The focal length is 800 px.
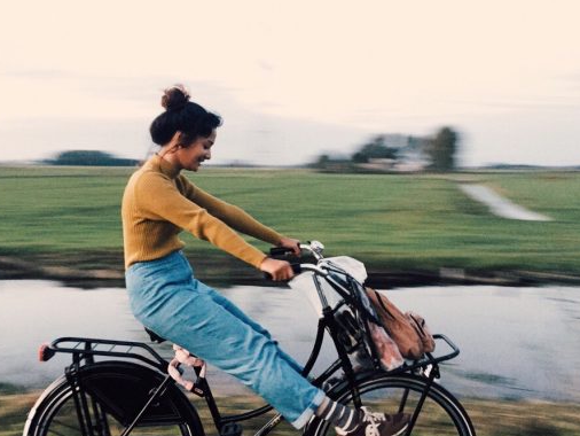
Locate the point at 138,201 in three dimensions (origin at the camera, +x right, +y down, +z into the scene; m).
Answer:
(-0.52, -0.06, 2.74)

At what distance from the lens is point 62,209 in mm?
15963

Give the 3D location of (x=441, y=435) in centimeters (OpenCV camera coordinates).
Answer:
(60, 86, 316)

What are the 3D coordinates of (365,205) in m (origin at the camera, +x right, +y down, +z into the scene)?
(1.59, -0.25, 16.94)

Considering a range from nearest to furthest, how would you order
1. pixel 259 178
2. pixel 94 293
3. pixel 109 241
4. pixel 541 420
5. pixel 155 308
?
1. pixel 155 308
2. pixel 541 420
3. pixel 94 293
4. pixel 109 241
5. pixel 259 178

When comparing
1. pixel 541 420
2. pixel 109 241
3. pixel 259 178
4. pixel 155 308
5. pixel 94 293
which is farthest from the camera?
pixel 259 178

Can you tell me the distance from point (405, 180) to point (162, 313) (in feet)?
57.2

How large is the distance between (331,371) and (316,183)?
15614mm

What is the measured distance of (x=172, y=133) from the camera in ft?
9.35

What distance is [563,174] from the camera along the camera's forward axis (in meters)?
19.5

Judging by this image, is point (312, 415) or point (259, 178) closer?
point (312, 415)

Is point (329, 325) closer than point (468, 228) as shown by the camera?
Yes

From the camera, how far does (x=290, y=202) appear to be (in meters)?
18.1

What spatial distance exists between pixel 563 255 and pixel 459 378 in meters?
6.42

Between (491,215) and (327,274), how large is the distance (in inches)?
505

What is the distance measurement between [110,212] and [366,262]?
280 inches

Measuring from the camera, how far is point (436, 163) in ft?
49.1

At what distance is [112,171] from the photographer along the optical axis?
2387 cm

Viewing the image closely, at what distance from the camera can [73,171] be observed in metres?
21.6

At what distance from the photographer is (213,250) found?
10794mm

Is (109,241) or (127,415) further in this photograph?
(109,241)

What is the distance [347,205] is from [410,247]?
5957mm

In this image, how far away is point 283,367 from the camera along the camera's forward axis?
2.83 meters
